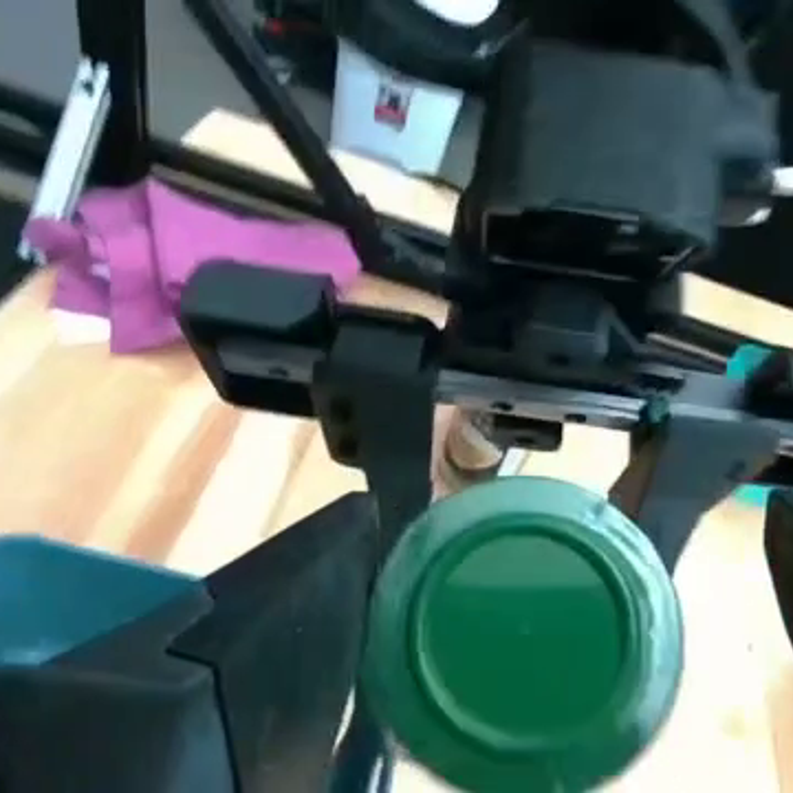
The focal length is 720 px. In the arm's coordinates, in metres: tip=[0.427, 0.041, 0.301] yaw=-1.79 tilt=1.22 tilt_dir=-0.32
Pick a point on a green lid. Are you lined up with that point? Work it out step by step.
Green lid: at (525, 628)
Going straight down, the gripper lands at: (571, 521)
Error right in the picture ≈ -0.005 m
Error up in the picture ≈ -0.014 m
Picture right, in the arm's axes = (cos(yaw), sin(yaw)) = (cos(-1.79), sin(-1.79)) = (-0.217, -0.976)
Picture up, in the arm's axes = (-sin(yaw), cos(yaw)) = (0.976, -0.217)
Move = error right × picture right + error up × picture up = -0.005 × (-0.217, -0.976) + (-0.014) × (0.976, -0.217) = (-0.013, 0.008) m
Goal = tip + move = (0.427, 0.041) + (-0.013, 0.008) = (0.414, 0.049) m
Distance to move = √((-0.013)² + 0.008²) = 0.015 m
Lined up (within 0.02 m)? 0.015 < 0.02, so yes
